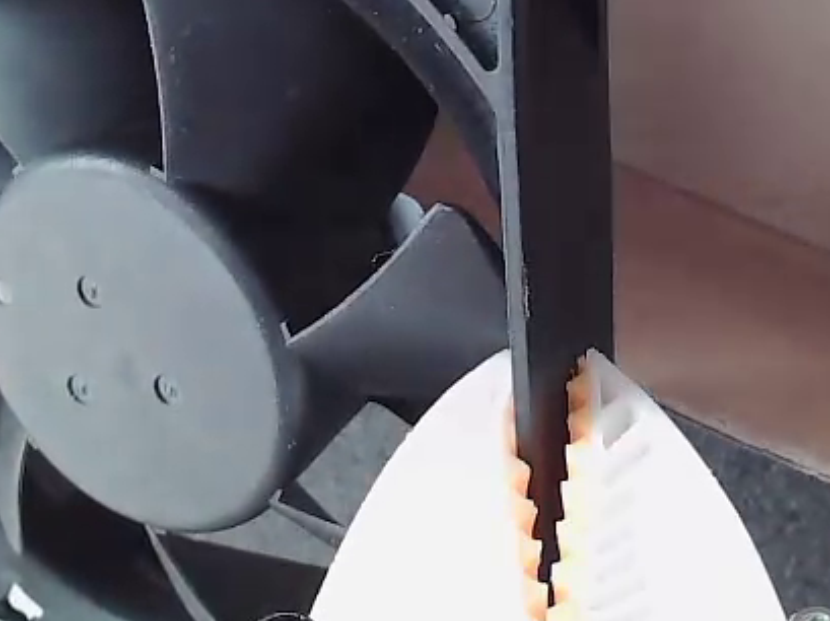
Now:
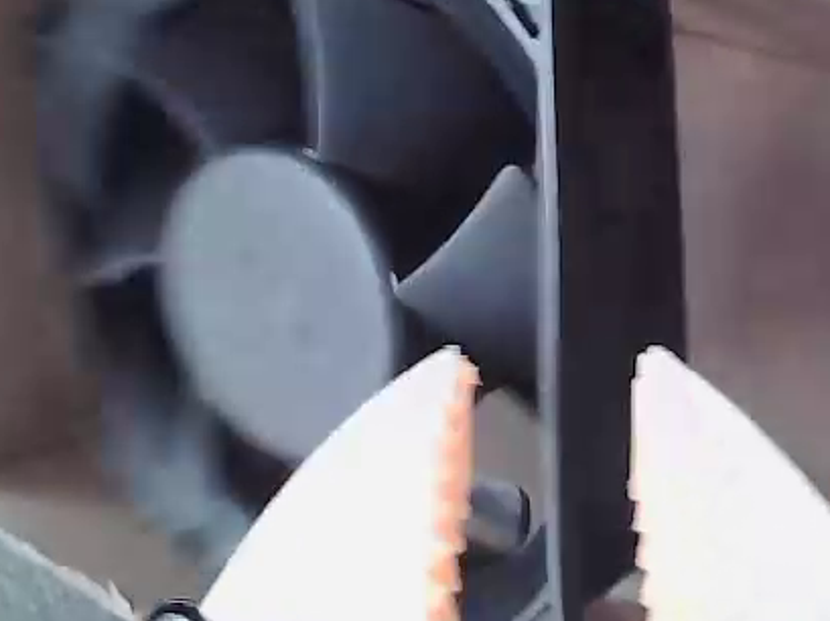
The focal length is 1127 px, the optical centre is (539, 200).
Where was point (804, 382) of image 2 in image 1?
out of view
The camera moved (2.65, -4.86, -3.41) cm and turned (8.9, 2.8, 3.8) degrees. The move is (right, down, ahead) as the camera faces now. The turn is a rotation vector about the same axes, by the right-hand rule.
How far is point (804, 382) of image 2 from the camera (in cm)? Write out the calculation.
Match in image 1: out of view, so can't triangulate
Estimated depth ≈ 22.4 cm
